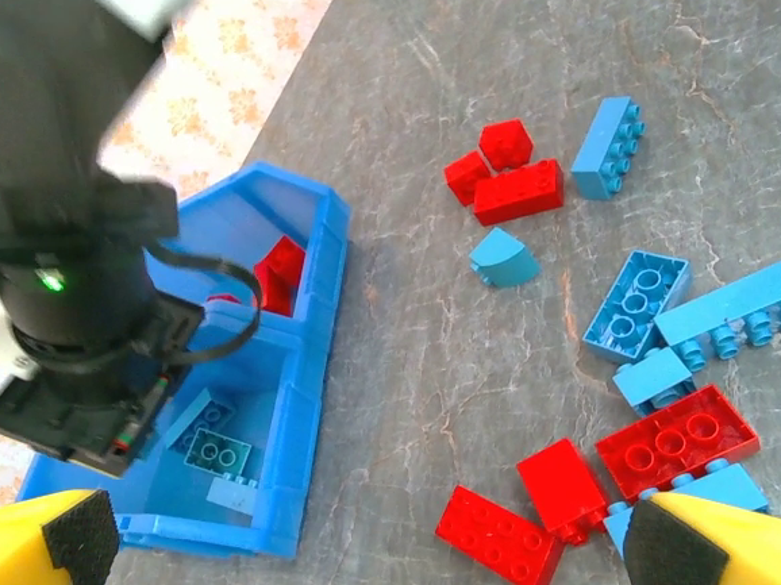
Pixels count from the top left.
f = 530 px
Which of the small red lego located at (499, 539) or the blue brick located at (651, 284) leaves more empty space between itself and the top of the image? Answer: the small red lego
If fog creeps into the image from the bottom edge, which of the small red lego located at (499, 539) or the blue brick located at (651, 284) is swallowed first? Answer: the small red lego
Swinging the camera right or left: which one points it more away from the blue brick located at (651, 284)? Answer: left
